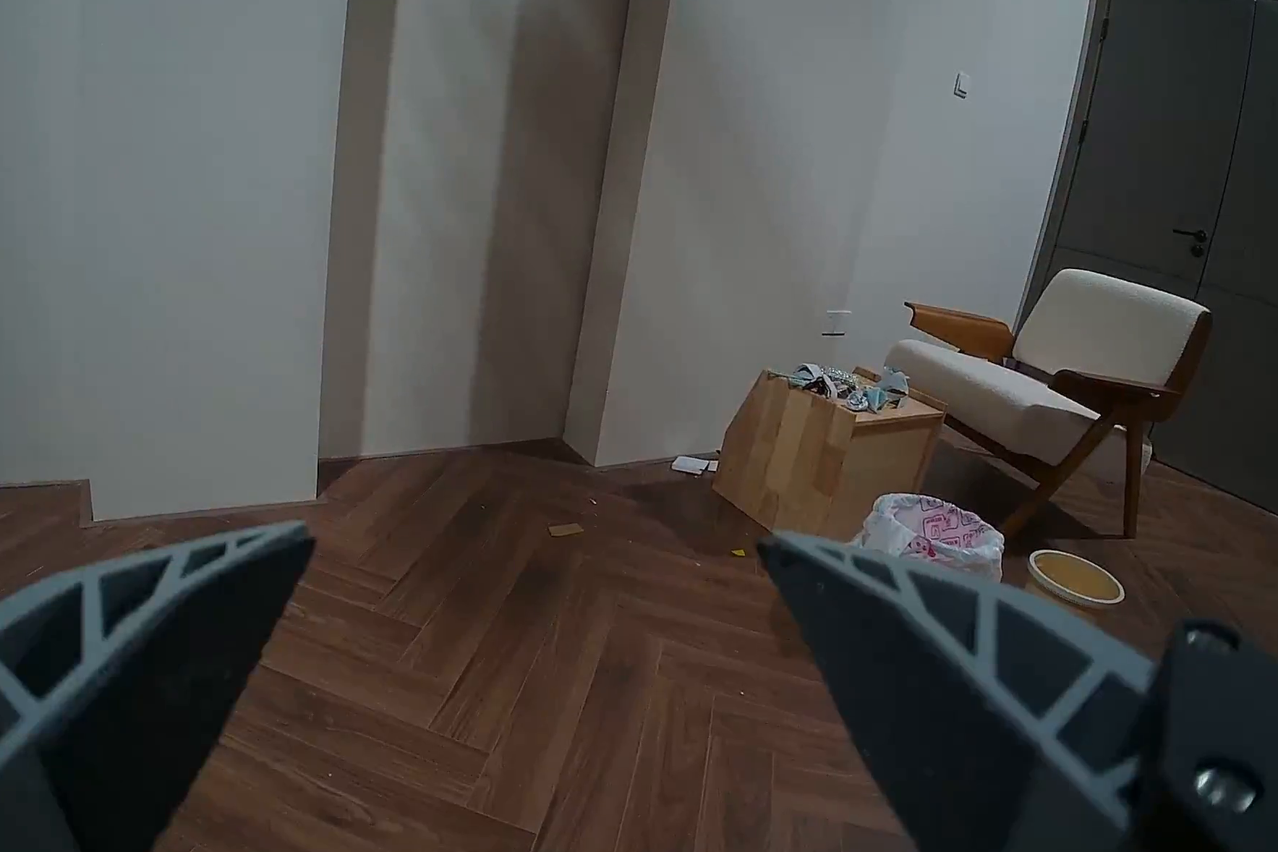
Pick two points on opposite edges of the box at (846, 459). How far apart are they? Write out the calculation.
Actual size ≈ 52.5 cm
Endpoints: (724, 439), (924, 473)
Apparent size = √((924 − 724)² + (473 − 439)²) = 203 px
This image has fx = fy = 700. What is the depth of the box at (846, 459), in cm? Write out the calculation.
Distance from the camera = focal length × actual size ÷ apparent size = 700 × 52.5 ÷ 203 = 181.0 cm
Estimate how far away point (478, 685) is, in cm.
115.6
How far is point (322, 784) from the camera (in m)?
0.922
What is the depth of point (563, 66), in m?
1.845
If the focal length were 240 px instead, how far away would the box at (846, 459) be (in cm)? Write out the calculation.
Distance from the camera = focal length × actual size ÷ apparent size = 240 × 52.5 ÷ 203 = 62.1 cm
